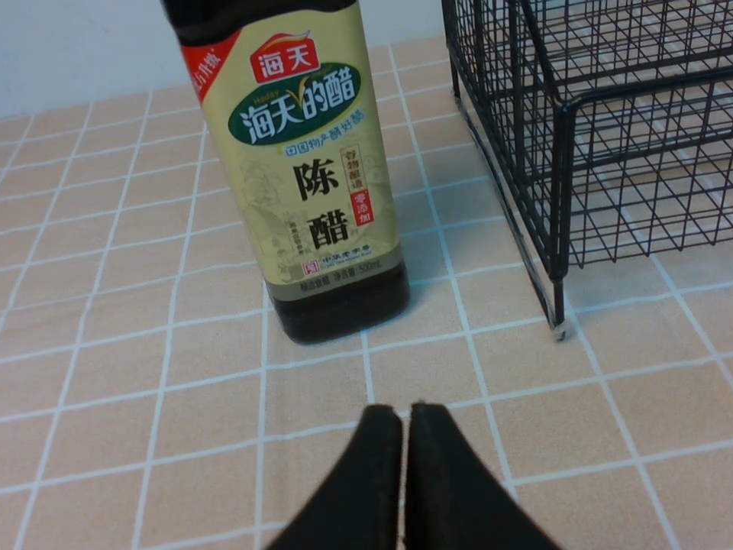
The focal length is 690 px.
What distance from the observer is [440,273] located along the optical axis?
34.7 cm

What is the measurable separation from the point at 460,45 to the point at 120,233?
0.783 ft

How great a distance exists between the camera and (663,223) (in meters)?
0.344

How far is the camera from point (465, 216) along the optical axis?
0.379 meters

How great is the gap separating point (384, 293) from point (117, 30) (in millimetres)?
357

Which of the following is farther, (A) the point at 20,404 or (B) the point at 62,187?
(B) the point at 62,187

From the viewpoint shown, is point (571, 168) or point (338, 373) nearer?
point (571, 168)

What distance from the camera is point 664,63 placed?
449mm

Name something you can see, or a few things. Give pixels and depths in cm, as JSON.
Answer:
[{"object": "tall bottle", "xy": [311, 176], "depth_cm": 25.9}]

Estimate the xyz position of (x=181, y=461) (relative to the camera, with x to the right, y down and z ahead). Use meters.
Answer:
(-0.076, 0.077, 0.287)

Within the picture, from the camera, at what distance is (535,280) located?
329 mm

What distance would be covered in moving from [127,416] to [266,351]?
67 mm

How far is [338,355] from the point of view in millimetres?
317

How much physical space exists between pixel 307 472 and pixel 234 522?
33mm

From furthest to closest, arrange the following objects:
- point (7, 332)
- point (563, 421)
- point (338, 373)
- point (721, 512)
point (7, 332) → point (338, 373) → point (563, 421) → point (721, 512)

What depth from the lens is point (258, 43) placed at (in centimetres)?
22.4

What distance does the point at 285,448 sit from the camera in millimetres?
284

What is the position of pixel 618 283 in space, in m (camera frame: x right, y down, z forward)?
(0.119, 0.004, 0.322)
